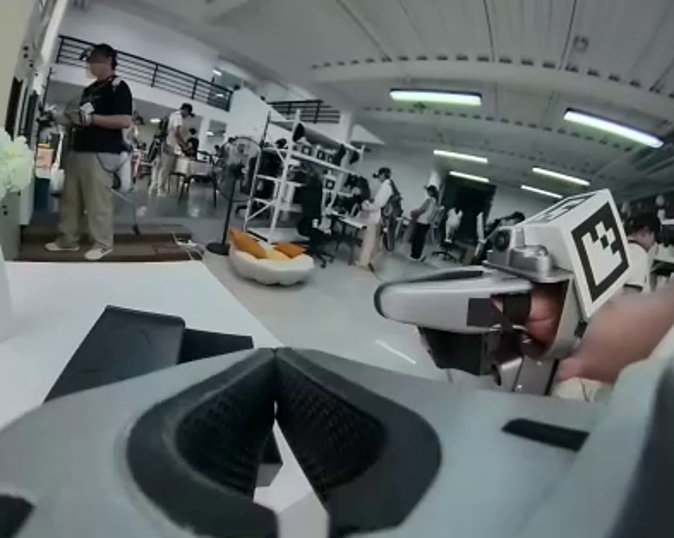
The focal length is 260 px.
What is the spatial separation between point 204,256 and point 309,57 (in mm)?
3223

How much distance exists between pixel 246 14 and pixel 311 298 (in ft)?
10.938

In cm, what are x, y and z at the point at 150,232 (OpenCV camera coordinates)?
(-200.7, -34.9, 231.3)

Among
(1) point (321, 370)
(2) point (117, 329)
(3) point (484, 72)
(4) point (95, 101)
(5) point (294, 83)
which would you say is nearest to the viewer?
(1) point (321, 370)

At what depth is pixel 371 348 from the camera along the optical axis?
6.899ft

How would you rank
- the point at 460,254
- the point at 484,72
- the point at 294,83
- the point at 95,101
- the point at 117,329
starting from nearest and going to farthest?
the point at 117,329 < the point at 95,101 < the point at 484,72 < the point at 294,83 < the point at 460,254

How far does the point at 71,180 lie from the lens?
1293 mm

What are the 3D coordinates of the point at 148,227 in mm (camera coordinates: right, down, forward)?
(-2144, -430, 2430)

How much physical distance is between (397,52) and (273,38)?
64.39 inches

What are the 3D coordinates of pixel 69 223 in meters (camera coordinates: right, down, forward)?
(-2.212, -0.298, 1.423)

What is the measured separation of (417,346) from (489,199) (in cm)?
489.9

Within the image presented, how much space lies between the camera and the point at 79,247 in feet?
5.025

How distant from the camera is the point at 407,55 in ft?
8.582

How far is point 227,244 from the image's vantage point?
9.896ft

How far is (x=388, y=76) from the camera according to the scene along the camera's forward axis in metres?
2.976

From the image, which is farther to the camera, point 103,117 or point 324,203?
point 324,203

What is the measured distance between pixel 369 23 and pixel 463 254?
5208mm

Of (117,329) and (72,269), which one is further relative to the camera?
(72,269)

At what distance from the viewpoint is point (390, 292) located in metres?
0.193

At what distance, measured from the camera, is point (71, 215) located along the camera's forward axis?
1.405 metres

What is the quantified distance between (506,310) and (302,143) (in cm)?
377.1

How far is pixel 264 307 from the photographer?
2172 mm

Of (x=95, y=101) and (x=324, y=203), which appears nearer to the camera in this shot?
(x=95, y=101)
